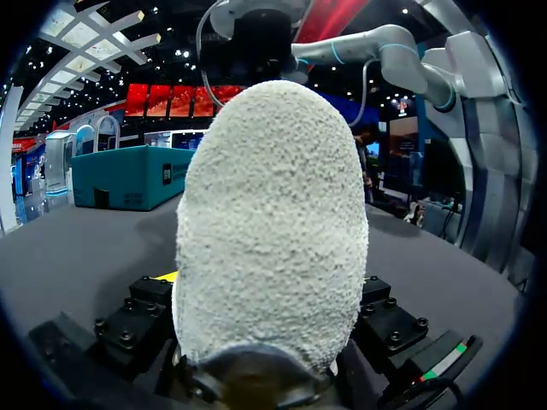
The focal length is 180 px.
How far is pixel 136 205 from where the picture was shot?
32.2 cm

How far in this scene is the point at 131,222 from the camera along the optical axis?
262mm

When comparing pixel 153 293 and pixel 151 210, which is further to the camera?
pixel 151 210

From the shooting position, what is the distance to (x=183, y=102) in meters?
4.554

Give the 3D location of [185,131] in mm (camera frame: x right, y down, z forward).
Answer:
(-2516, -2233, 4843)

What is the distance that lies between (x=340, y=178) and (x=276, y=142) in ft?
0.073

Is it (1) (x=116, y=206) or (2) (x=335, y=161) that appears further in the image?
(1) (x=116, y=206)

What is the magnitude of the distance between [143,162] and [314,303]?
1.287 feet

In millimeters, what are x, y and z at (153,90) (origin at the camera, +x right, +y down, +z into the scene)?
(-3608, -3588, 4012)

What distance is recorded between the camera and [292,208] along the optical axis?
0.159 ft

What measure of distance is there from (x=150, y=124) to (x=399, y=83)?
604.6cm

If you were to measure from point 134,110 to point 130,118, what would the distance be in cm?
27.7

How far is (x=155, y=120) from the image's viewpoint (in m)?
4.353

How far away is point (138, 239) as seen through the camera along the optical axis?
208 mm

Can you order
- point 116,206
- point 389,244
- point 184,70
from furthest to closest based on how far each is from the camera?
1. point 184,70
2. point 116,206
3. point 389,244

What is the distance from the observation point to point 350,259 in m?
0.049

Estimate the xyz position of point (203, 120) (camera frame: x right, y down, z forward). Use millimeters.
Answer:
(-1996, -2641, 4965)

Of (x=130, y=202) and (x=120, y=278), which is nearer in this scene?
(x=120, y=278)

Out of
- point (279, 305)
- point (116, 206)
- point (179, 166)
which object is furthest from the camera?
point (179, 166)

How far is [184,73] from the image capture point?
164.67 inches

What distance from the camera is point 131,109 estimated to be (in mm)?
3882

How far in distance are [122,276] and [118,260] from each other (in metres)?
0.037

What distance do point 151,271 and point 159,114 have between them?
6043 millimetres
